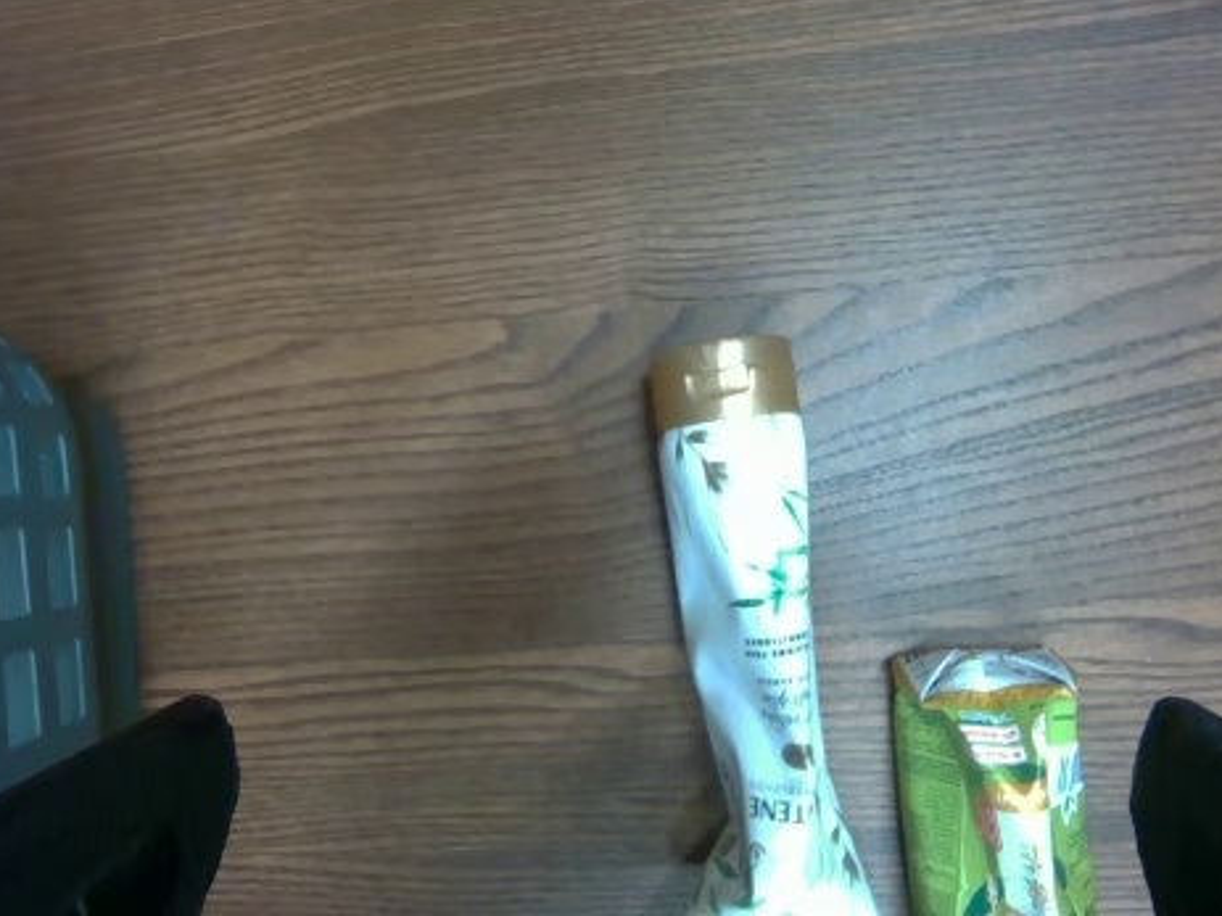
**Question:** In this image, is the gold cap near (721, 378) narrower than 4.4 cm?
**Answer:** Yes

**Question:** What does the gold cap near (721, 378) measure lengthwise? No need to be exact.
**Answer:** 5 cm

**Question:** What's the distance from my viewpoint to the tube near (785, 867)? No need to be exact.
**Answer:** 25 cm

